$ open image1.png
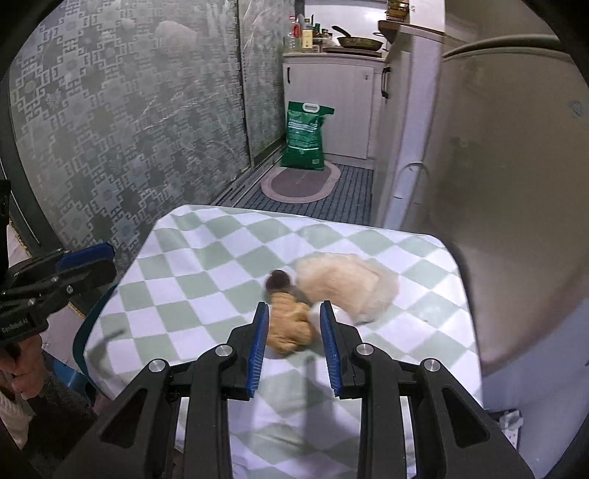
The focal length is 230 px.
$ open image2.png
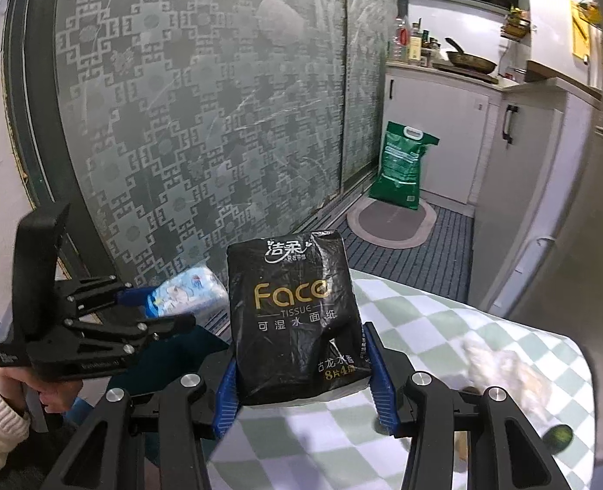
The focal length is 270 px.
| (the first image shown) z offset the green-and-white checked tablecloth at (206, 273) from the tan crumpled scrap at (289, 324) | 5.6 cm |
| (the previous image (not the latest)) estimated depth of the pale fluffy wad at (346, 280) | 16.0 cm |
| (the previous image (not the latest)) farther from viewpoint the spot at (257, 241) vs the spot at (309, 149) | The spot at (309, 149) |
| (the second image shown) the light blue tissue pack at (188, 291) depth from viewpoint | 21.1 cm |
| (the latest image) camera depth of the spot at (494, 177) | 80.9 cm |
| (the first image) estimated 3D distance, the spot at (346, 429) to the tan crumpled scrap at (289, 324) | 7.7 cm |
